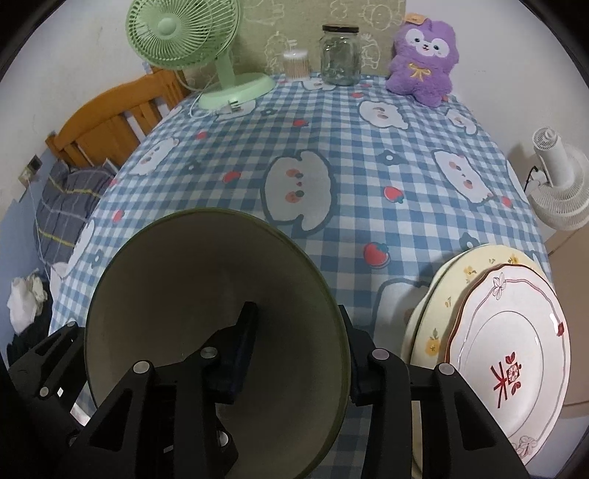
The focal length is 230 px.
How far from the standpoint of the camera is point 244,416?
0.101 metres

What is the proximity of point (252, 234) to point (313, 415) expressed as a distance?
0.261 feet

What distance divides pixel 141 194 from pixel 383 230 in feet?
1.039

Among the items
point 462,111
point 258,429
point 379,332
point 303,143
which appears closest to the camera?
point 258,429

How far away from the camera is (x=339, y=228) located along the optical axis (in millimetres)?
206

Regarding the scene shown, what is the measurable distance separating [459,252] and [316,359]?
185 mm

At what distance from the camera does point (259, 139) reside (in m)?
0.287

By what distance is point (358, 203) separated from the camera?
0.711ft

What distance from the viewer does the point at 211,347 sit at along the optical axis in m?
0.078

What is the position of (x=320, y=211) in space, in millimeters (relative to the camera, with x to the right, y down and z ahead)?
(27, -40, 216)

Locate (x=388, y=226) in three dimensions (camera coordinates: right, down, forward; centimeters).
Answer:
(9.1, -2.5, 20.1)

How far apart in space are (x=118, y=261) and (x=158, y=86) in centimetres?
63.4

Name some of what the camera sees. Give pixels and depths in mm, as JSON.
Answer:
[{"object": "cream plate", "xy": [441, 294], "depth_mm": 125}, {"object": "bowl", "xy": [213, 316], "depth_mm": 125}]

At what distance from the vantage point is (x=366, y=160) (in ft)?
0.808

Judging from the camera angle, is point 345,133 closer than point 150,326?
No

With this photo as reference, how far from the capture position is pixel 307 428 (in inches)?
2.84

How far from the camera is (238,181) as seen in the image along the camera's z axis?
248mm
